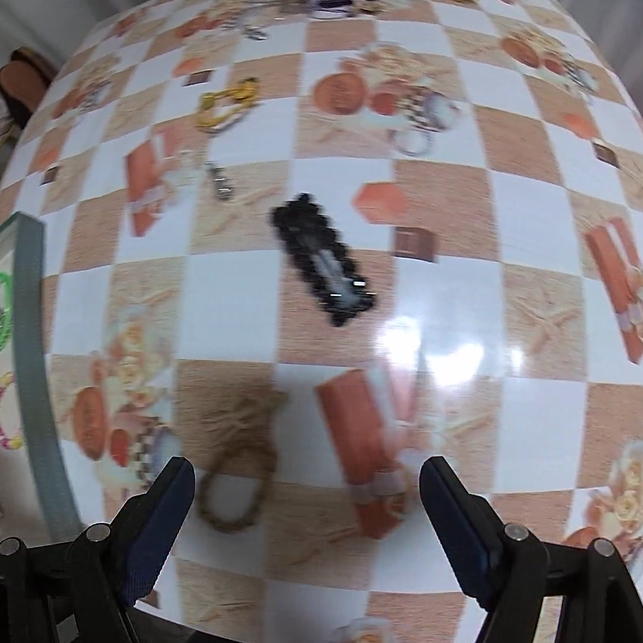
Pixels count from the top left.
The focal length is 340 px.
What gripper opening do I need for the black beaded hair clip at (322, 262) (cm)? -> 2.9cm
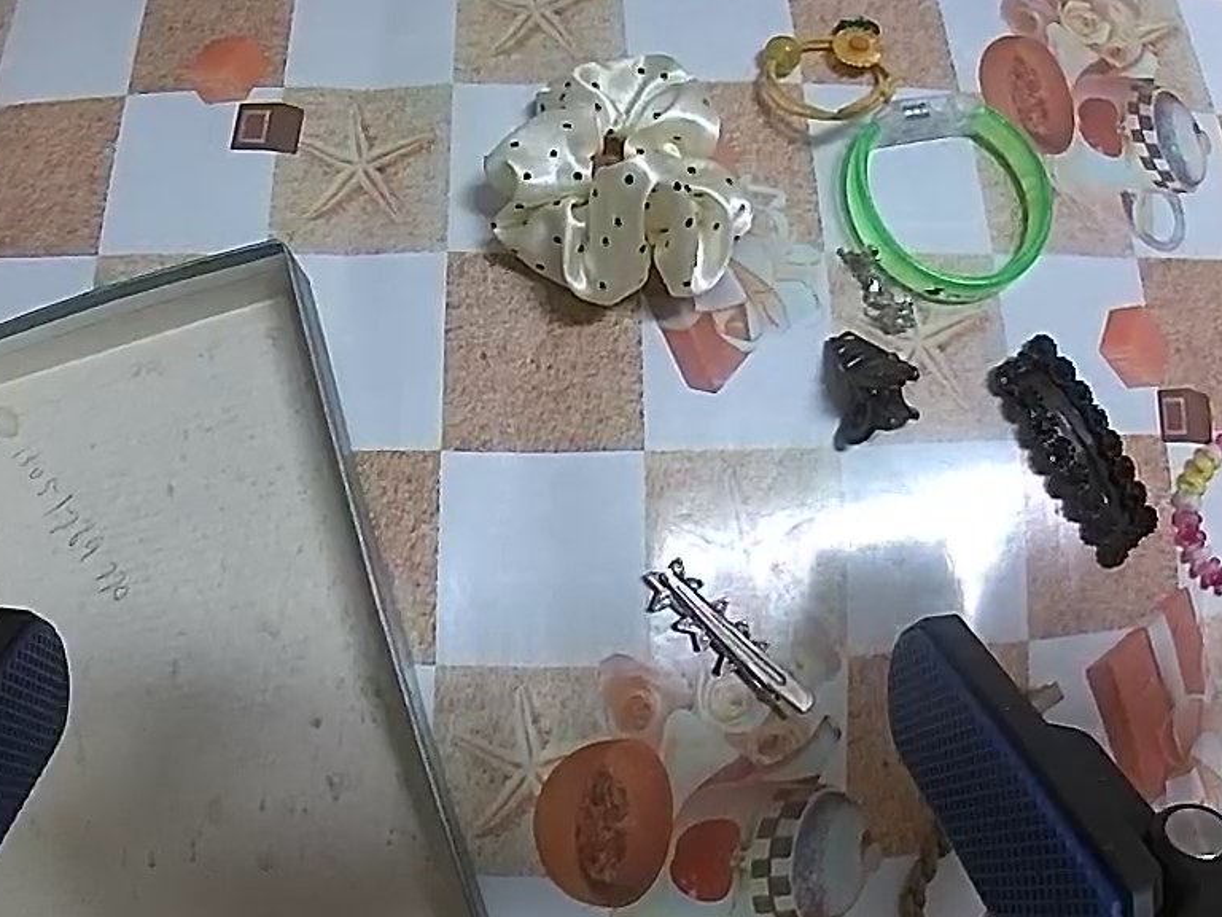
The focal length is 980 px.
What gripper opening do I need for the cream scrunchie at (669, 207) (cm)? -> 7.2cm
